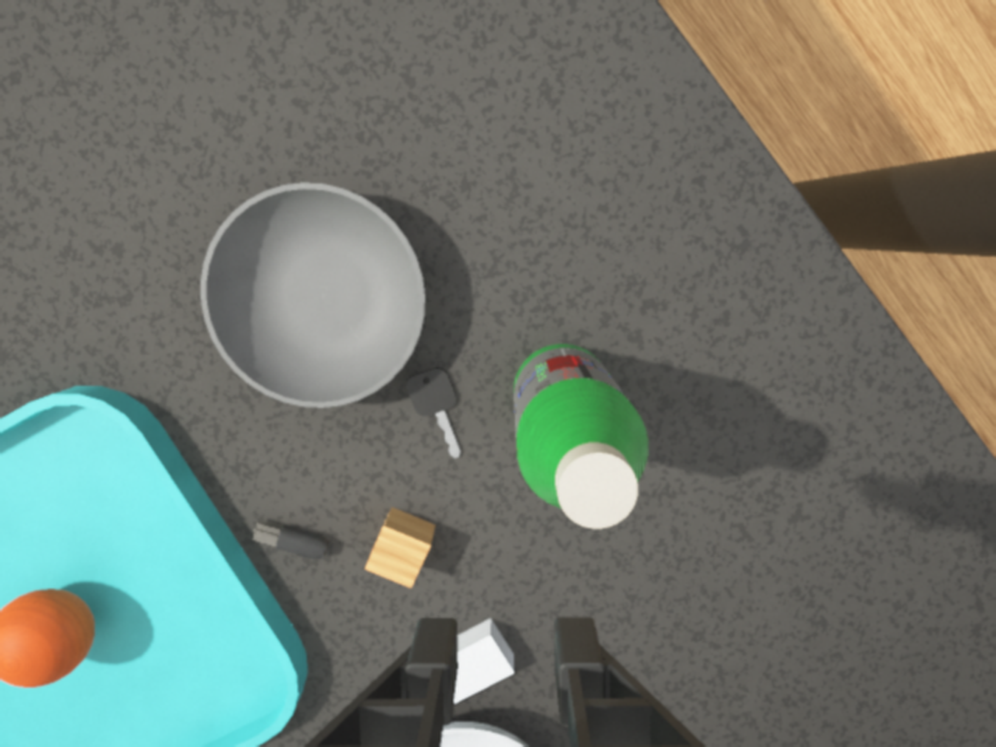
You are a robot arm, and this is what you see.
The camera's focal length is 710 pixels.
Q: From the wrist cam's point of view, where is the key at (434, 400) relative to the gripper's aim, horizontally and vertically?
Options: 4.6 centimeters left, then 0.4 centimeters up | 4.6 centimeters right, then 0.4 centimeters up
A: 4.6 centimeters left, then 0.4 centimeters up
Q: For the TCP to reach the block at (481, 659), what translation is needed in the TCP frame?
Options: 1.7 centimeters left, then 16.0 centimeters down, then 25.1 centimeters forward | 1.7 centimeters left, then 16.0 centimeters up, then 25.1 centimeters forward
A: 1.7 centimeters left, then 16.0 centimeters down, then 25.1 centimeters forward
Q: how far do I still have to push forward to be even with the tray at (136, 587)
Options: 26.4 centimeters | 3.1 centimeters | 12.9 centimeters | 6.3 centimeters
A: 26.4 centimeters
Q: Tell me which way, left or right, the TCP should go for the bowl at (312, 294).
Options: right | left
A: left
Q: What lateral offset separates the plug at (291, 539) from the gripper's fingertips?
Options: 13.4 centimeters right | 13.4 centimeters left
A: 13.4 centimeters left
Q: how far left-right is the ball at (44, 637) relative to the hand
Options: 26.9 centimeters right | 26.9 centimeters left
A: 26.9 centimeters left
